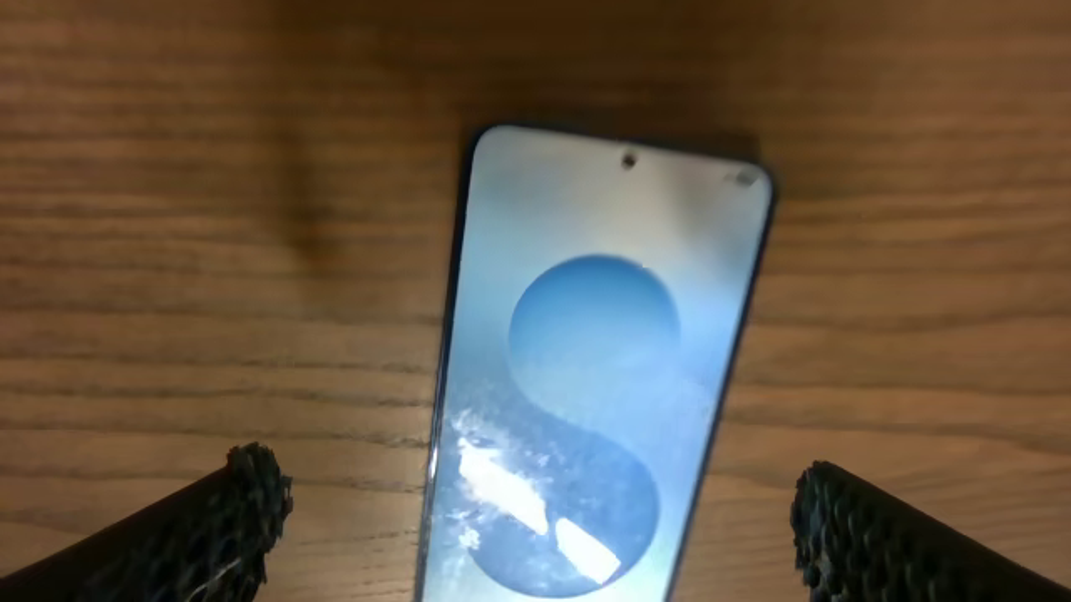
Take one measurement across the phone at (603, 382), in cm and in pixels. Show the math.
Physical size ≈ 7.7 cm
Edges: (440, 359), (720, 399)
Size in the image = √((720 − 440)² + (399 − 359)²) = 283 px
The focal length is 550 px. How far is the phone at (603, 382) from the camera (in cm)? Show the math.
Depth = focal length × physical size / size in the image = 550 × 7.7 / 283 = 15.0 cm
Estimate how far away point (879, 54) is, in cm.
13.1
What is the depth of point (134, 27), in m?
0.116
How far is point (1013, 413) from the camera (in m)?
0.163
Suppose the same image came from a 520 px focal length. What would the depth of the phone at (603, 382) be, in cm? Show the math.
Depth = focal length × physical size / size in the image = 520 × 7.7 / 283 = 14.1 cm
